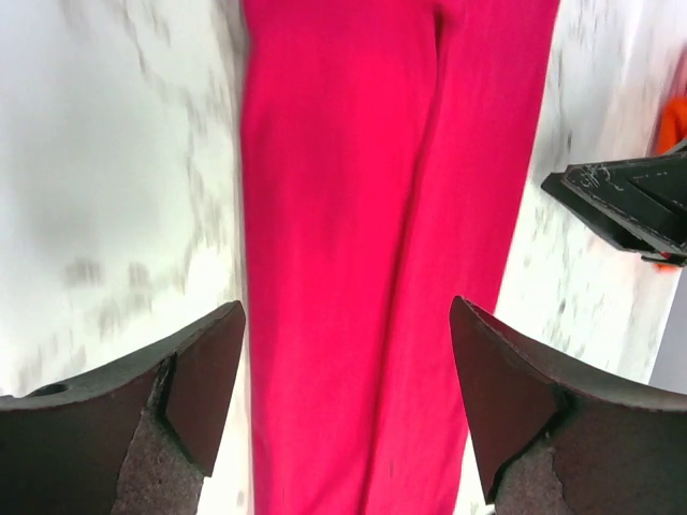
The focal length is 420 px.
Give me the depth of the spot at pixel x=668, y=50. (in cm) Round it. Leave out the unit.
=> 41
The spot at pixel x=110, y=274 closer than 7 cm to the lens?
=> no
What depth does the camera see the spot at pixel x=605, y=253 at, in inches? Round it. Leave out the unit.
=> 18
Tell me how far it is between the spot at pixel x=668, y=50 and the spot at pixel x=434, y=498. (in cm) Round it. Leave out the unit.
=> 48
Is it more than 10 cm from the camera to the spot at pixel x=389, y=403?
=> yes
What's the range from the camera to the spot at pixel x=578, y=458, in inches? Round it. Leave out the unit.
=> 3
